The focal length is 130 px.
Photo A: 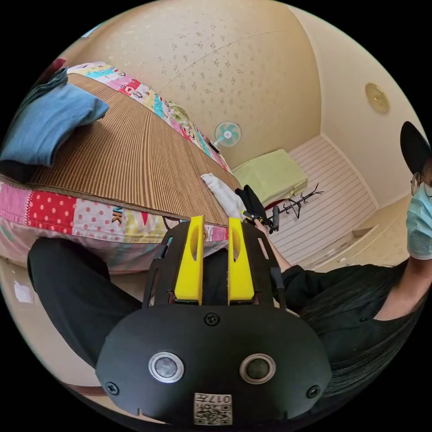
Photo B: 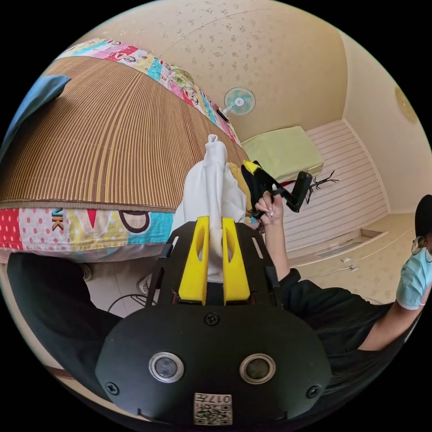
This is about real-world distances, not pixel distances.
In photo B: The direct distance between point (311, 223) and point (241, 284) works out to 277 centimeters.
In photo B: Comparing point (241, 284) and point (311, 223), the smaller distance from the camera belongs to point (241, 284).
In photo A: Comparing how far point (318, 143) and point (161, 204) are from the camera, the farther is point (318, 143).
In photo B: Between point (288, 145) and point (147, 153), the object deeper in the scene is point (288, 145).
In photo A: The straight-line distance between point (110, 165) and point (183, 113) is 135 centimeters.
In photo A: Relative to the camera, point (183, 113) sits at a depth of 110 centimeters.
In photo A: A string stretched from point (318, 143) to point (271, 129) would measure 149 centimeters.
